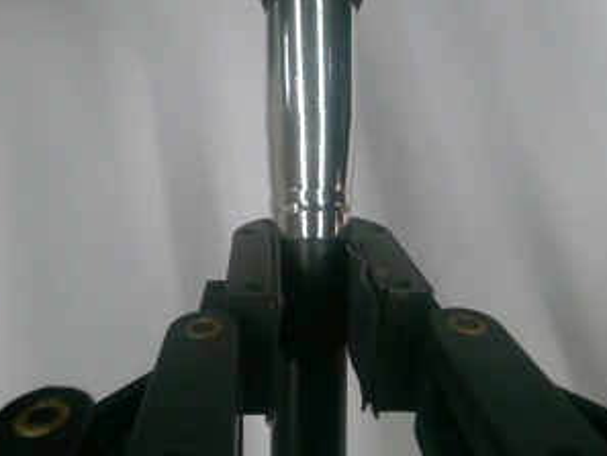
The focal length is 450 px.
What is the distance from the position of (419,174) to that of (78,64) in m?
0.181

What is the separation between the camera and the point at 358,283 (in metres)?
0.084

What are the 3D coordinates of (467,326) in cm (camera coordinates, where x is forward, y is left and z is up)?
(7.1, -2.5, -1.5)

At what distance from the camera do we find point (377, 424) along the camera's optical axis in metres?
0.187

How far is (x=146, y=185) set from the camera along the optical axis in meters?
0.209

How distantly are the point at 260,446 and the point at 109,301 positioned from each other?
0.303 feet

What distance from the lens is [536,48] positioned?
0.222m

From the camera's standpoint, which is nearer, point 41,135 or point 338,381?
point 338,381

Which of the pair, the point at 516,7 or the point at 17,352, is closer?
the point at 17,352

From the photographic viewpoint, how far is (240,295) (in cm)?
7.2

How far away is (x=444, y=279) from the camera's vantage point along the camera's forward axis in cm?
19.9

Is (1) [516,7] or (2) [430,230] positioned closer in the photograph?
(2) [430,230]

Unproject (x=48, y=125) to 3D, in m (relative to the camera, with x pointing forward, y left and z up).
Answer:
(0.215, 0.130, 0.052)

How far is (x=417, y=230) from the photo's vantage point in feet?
0.668

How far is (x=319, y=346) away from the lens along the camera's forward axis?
0.290 feet

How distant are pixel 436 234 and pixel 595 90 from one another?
103 mm
